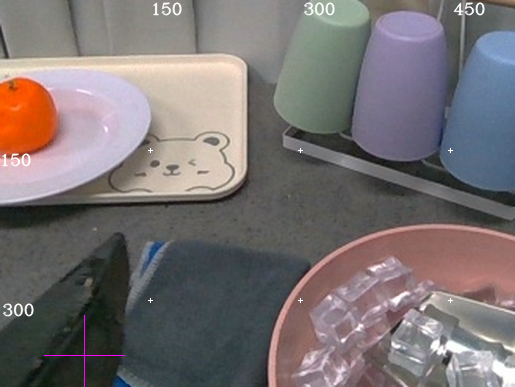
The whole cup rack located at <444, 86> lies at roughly 50 cm from the camera.
